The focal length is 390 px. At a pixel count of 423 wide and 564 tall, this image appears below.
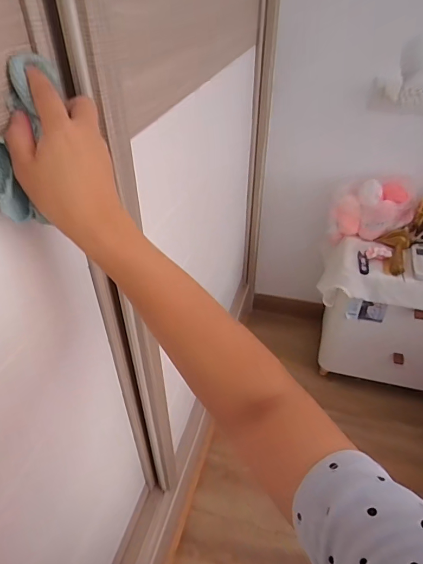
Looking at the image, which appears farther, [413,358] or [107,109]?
[413,358]

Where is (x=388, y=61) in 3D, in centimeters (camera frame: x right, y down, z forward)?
(55.8, -68.7, 132.6)

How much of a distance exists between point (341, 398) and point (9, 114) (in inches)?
48.24

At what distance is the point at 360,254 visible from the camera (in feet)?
3.511

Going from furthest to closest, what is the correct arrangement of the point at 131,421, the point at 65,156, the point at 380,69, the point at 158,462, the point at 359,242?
the point at 380,69, the point at 359,242, the point at 158,462, the point at 131,421, the point at 65,156

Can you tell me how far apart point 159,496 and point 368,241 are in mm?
877

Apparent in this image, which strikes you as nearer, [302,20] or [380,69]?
[380,69]

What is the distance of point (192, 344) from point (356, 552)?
18.0 cm

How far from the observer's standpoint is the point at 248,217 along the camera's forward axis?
50.83 inches

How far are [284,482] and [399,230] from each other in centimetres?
96.1

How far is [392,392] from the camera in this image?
3.902 ft

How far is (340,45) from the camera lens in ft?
4.940

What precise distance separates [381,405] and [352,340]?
0.889 feet

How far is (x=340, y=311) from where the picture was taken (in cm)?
110.2

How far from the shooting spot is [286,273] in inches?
78.10

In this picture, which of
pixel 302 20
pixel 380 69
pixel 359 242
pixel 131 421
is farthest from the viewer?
pixel 302 20

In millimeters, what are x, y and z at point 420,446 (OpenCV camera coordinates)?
(579, 460, 1041)

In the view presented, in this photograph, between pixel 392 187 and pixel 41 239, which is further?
pixel 392 187

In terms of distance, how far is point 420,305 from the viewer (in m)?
1.000

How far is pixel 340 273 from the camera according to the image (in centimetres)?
106.0

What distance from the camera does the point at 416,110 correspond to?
109.0cm

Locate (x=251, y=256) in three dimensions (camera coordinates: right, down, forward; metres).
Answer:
(0.143, -0.083, 1.399)

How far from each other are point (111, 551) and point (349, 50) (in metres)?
1.679
